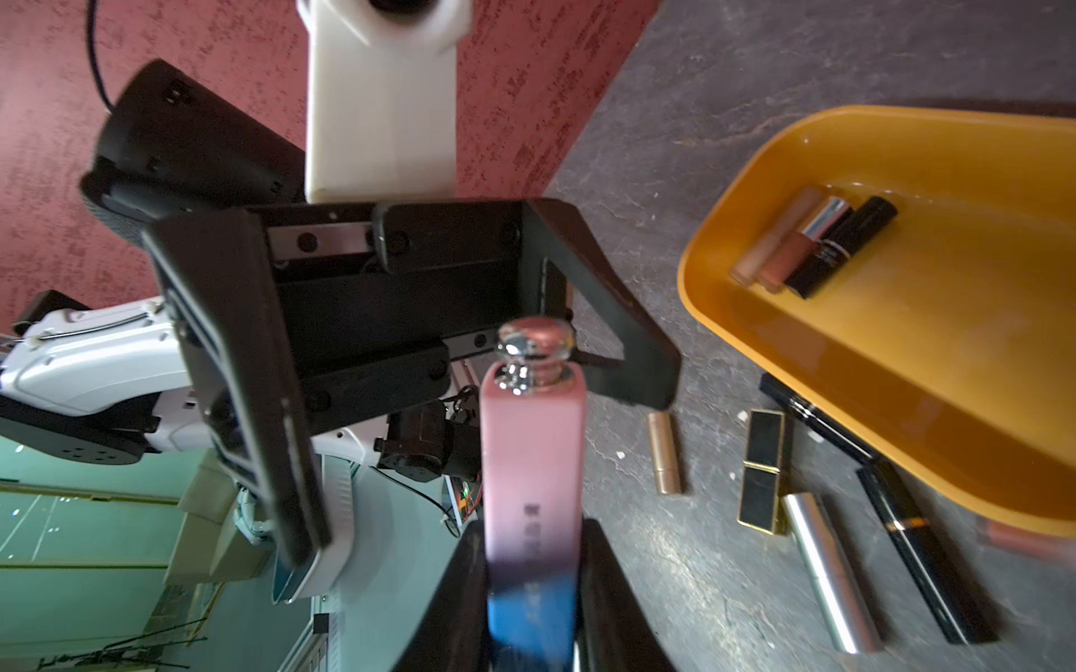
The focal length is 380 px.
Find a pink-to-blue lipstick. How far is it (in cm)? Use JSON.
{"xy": [533, 442], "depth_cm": 7.1}
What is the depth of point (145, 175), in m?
0.144
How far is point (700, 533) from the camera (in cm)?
29.1
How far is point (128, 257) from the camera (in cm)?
52.1
